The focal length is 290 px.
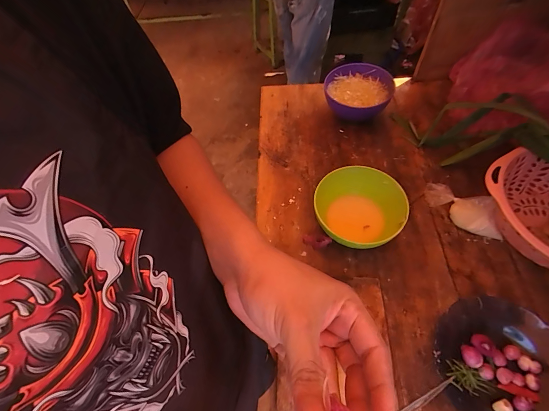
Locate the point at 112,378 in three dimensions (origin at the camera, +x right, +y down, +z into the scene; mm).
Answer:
(-92, 98, 166)

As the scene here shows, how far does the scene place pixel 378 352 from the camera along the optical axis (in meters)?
0.191

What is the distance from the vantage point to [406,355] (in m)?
0.434

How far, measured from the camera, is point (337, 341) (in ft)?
0.729

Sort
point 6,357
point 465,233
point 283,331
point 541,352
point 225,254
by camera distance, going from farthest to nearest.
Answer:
point 465,233, point 541,352, point 225,254, point 283,331, point 6,357

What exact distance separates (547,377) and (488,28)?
625mm

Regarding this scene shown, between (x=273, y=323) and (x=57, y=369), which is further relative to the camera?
(x=273, y=323)

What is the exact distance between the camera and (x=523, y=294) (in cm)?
45.8

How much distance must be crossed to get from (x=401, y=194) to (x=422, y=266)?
0.127 metres

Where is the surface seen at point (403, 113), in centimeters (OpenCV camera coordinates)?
(30.4, -21.8, 69.4)

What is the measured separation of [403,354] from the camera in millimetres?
436

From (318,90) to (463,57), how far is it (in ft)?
1.045

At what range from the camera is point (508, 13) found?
56.1 cm

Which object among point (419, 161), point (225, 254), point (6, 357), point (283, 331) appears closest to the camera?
point (6, 357)

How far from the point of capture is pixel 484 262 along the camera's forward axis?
1.617ft

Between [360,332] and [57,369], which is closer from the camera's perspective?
[57,369]

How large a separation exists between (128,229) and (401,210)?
455 millimetres

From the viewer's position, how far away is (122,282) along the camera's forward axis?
6.78 inches

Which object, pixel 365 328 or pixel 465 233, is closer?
pixel 365 328

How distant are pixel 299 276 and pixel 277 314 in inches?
1.21

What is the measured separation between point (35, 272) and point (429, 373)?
471 mm

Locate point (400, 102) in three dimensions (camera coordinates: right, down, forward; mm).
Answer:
(308, -254, 720)

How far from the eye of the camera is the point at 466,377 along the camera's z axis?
1.295 feet
